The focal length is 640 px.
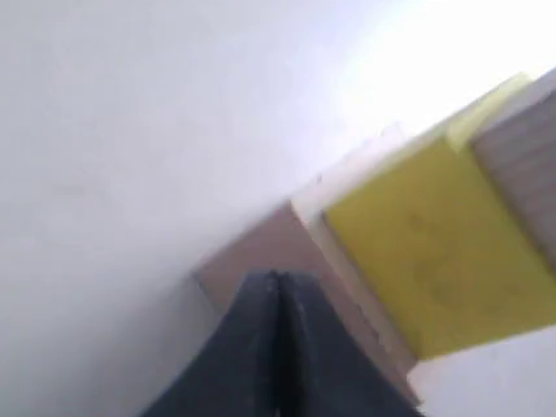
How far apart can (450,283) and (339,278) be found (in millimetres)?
37

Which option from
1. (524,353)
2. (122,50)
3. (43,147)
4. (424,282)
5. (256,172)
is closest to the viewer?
(424,282)

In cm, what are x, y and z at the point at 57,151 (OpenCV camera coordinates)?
(-9.0, -2.4, 26.2)

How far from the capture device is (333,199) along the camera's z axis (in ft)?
0.732

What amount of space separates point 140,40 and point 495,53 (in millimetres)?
283

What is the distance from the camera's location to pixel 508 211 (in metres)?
0.177

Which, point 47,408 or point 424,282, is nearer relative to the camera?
point 424,282

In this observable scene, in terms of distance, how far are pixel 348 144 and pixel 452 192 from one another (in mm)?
177

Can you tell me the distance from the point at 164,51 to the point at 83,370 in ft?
0.493

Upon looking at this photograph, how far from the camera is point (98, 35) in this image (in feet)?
0.944

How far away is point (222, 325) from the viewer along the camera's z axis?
9.6 cm

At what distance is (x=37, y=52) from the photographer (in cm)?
26.8

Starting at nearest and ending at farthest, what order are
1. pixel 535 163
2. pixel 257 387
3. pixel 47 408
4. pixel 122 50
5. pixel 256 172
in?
pixel 257 387 < pixel 535 163 < pixel 47 408 < pixel 122 50 < pixel 256 172

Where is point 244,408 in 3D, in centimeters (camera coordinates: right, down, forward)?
(-0.4, 2.3, 7.6)

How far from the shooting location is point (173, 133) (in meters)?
0.294

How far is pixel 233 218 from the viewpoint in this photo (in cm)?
29.8

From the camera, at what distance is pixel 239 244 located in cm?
24.5

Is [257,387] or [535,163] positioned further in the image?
[535,163]

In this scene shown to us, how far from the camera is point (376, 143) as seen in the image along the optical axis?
24.0 centimetres

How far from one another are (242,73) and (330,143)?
0.062 meters

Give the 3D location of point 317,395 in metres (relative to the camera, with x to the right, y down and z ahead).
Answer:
(0.005, 0.022, 0.079)

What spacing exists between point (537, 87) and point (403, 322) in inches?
3.44

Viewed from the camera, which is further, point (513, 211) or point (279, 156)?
point (279, 156)
